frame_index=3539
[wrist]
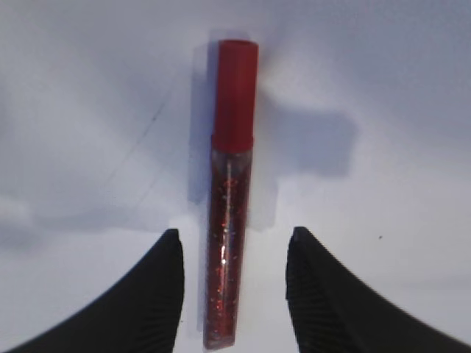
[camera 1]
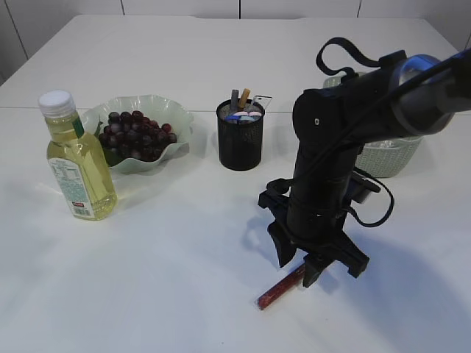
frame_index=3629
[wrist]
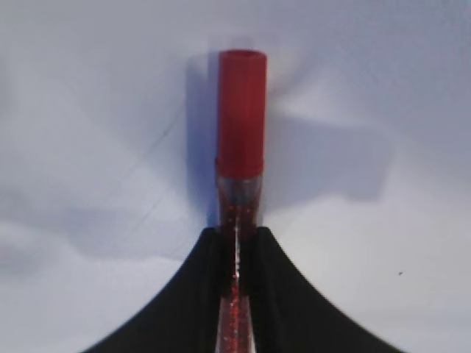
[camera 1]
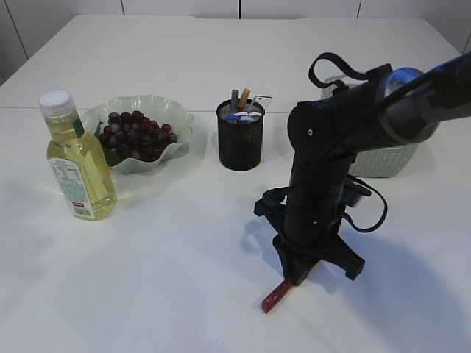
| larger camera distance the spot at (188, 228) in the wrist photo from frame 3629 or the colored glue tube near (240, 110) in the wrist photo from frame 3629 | the spot at (188, 228) in the wrist photo from frame 3629 |
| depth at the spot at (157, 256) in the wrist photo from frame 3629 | 13 centimetres |
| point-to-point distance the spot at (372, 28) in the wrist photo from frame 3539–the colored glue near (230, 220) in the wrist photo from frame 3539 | 8 centimetres |
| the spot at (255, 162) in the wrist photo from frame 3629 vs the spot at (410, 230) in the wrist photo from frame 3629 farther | the spot at (410, 230) in the wrist photo from frame 3629 |
